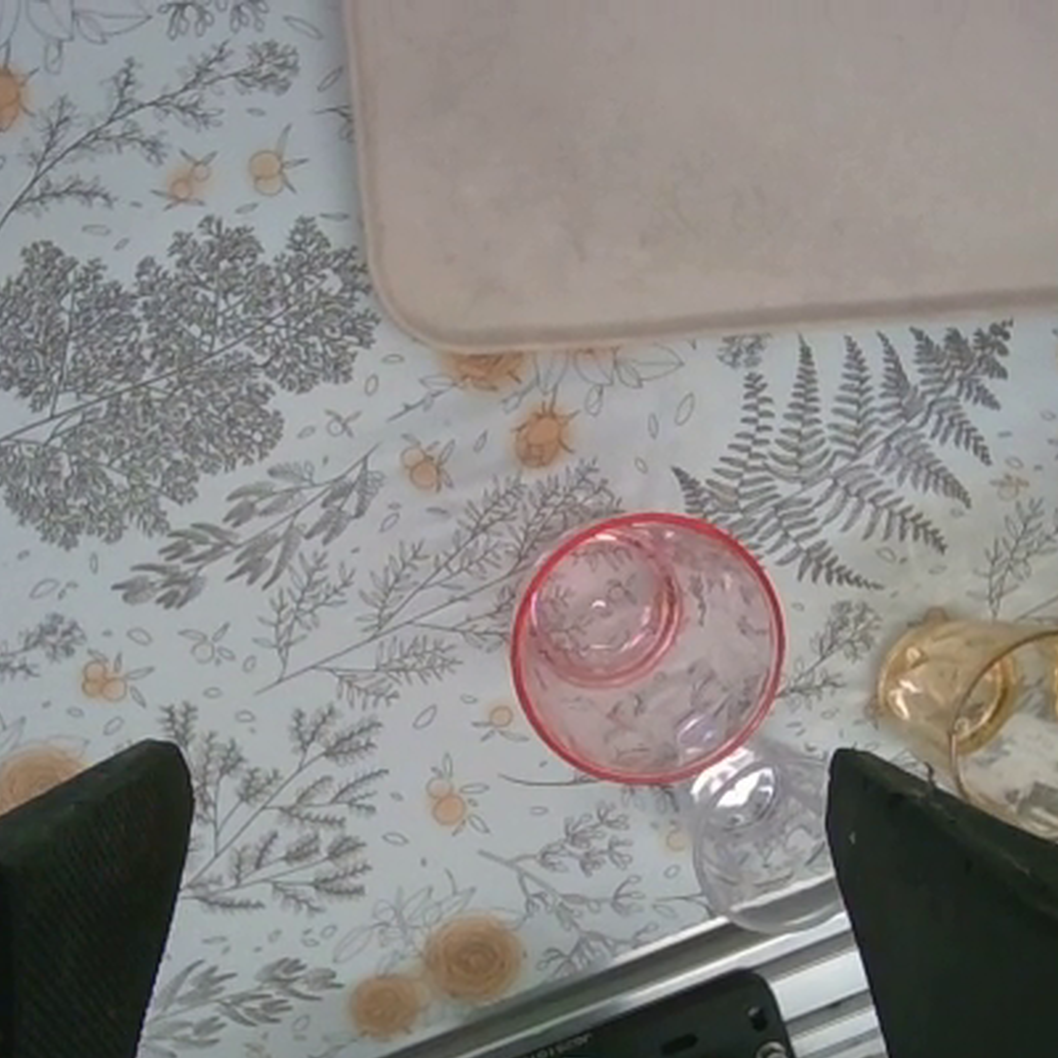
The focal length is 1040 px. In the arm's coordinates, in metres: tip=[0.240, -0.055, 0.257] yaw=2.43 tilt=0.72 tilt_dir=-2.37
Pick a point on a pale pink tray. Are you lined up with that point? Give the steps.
Pale pink tray: pixel (591, 170)
Spot straight below the gripper: (461, 586)
Gap right in the image ≈ 0.048 m
Gap up in the image ≈ 0.150 m
Image right, in the arm's axes = (cos(yaw), sin(yaw)) = (cos(2.43), sin(2.43)) = (-0.757, 0.653)
Image up, in the arm's axes = (-sin(yaw), cos(yaw)) = (-0.653, -0.757)
Move = gap right × image right + gap up × image up = 0.048 × (-0.757, 0.653) + 0.150 × (-0.653, -0.757) = (-0.134, -0.082) m
Target = tip + move = (0.240, -0.055) + (-0.134, -0.082) = (0.106, -0.137) m
Length of the move = √((-0.134)² + (-0.082)²) = 0.157 m
Lined up (within 0.02 m)? 0.157 ≥ 0.02, so no
